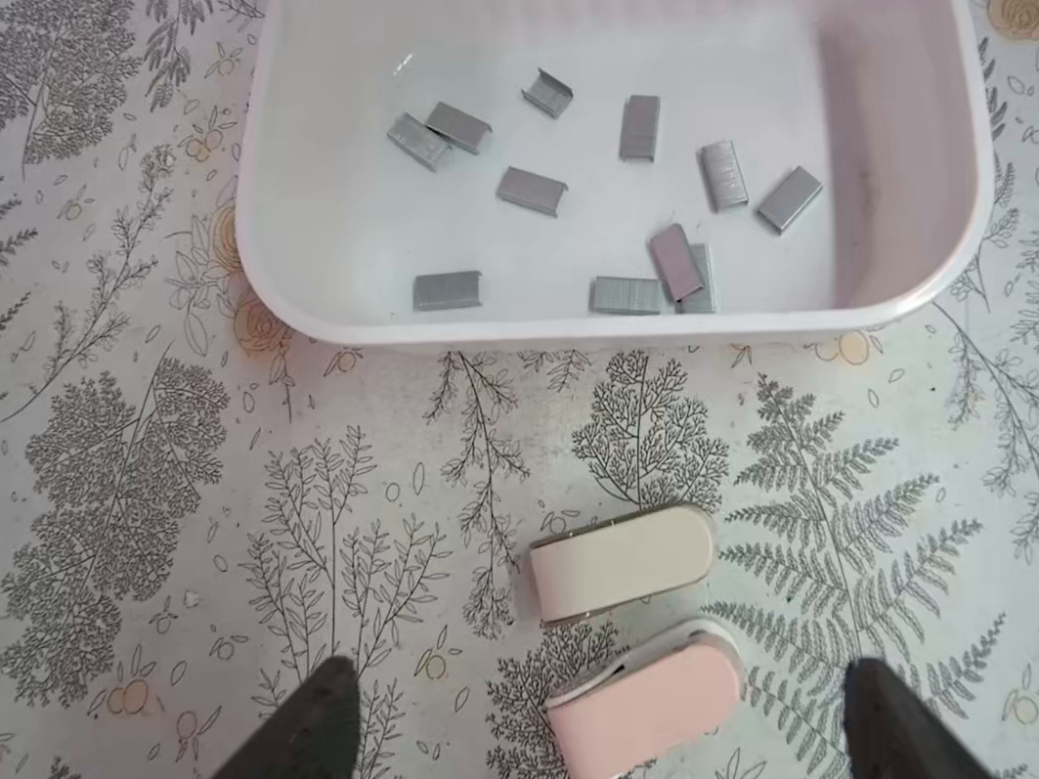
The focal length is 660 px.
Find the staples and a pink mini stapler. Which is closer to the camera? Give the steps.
Staples: at (532, 190), depth ≈ 27.8 cm
Pink mini stapler: at (647, 709), depth ≈ 20.0 cm
Depths: 20.0 < 27.8
Closer: pink mini stapler
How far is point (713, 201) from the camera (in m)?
0.27
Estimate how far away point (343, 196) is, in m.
0.27
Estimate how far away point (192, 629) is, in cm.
25.4
